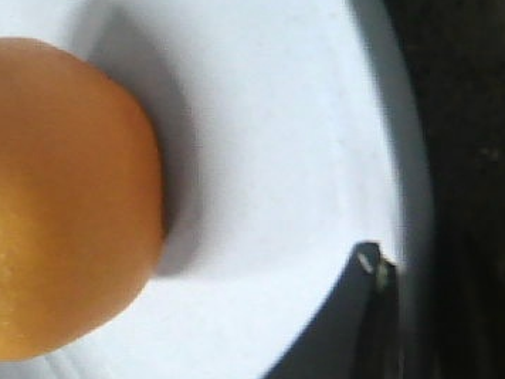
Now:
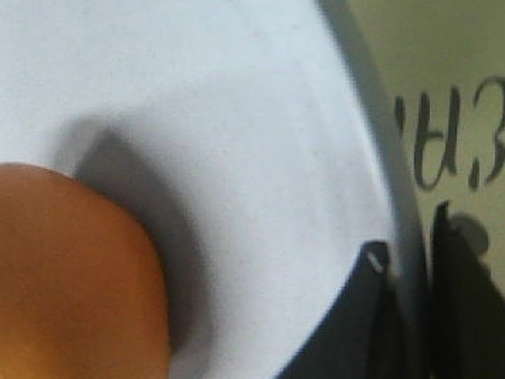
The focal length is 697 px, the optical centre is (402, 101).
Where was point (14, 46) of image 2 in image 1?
out of view
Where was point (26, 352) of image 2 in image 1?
out of view
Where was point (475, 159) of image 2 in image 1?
out of view
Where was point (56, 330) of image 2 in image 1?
out of view
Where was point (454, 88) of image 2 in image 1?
out of view
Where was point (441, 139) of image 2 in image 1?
out of view
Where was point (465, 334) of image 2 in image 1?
on the gripper
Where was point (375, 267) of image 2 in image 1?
on the gripper
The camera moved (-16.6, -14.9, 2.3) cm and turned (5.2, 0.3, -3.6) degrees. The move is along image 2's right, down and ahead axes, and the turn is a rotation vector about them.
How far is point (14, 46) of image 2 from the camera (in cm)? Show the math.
Match in image 1: out of view, so can't triangulate
Estimated depth ≈ 17.7 cm
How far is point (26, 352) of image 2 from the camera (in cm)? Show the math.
Match in image 1: out of view, so can't triangulate
Estimated depth ≈ 13.3 cm
